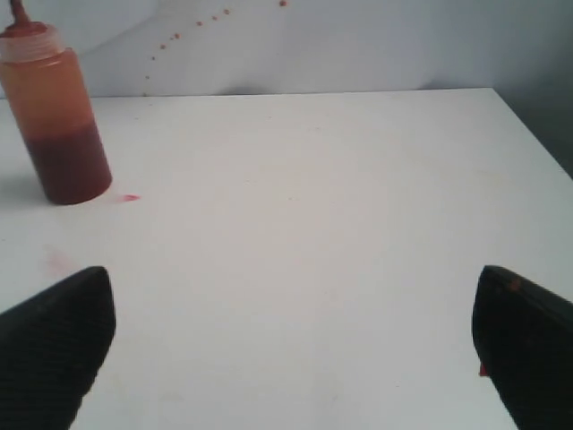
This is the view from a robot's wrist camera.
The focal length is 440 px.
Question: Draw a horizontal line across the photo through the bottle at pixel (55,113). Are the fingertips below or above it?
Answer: Below.

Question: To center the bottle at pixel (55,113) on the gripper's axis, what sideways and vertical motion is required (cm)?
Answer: 21.5 centimetres to the left / 0.1 centimetres up.

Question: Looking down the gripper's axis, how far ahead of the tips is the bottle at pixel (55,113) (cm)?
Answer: 32.2 centimetres.

